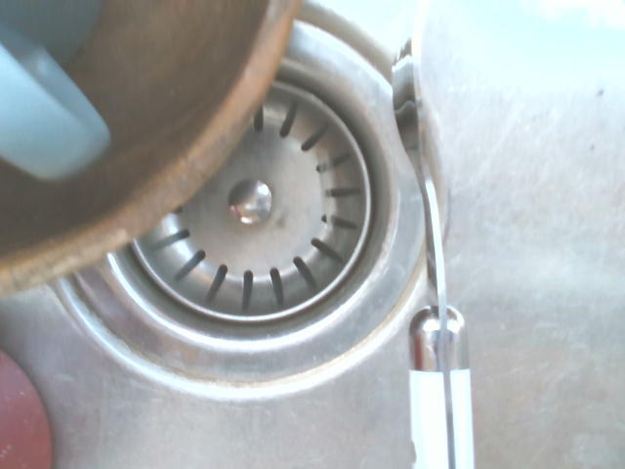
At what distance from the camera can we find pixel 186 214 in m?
0.20

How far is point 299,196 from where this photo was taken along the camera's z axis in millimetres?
200

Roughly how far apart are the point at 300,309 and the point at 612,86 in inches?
4.55

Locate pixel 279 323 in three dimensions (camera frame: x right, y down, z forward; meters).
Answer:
(-0.010, 0.028, 0.189)

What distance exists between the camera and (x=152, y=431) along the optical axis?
0.18 m

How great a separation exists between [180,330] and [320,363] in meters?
0.04

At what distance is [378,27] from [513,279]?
0.09 meters

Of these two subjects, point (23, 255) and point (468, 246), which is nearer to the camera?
point (23, 255)

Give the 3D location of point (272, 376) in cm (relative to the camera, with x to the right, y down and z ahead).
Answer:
(-1.2, 4.3, 18.3)

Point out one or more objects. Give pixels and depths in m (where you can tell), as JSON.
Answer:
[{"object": "drain", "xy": [250, 201], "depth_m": 0.199}, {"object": "fork", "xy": [439, 401]}]

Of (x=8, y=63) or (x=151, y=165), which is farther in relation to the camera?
(x=151, y=165)

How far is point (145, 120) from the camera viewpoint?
15.5 cm

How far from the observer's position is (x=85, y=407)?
181 mm

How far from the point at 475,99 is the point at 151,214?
0.10 metres

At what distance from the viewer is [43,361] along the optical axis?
18.0cm

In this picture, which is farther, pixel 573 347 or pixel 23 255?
pixel 573 347

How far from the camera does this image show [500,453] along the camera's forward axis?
18.5cm

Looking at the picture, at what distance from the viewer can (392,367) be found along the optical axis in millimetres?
183
